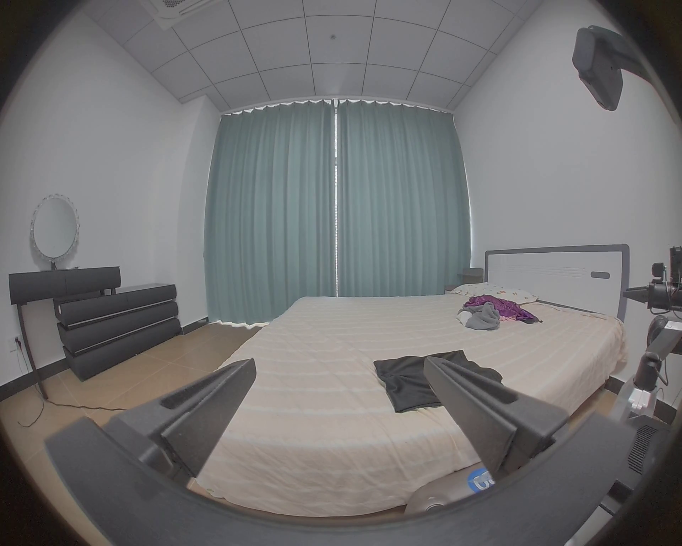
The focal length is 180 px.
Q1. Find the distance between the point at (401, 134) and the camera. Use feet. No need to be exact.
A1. I'd say 6 ft.

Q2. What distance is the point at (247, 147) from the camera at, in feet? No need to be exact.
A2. Estimated at 6 ft.

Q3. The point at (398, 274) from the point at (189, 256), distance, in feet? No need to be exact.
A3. Around 8 ft, point to point.

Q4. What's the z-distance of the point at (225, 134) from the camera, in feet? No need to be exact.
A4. I'd estimate 6 ft.

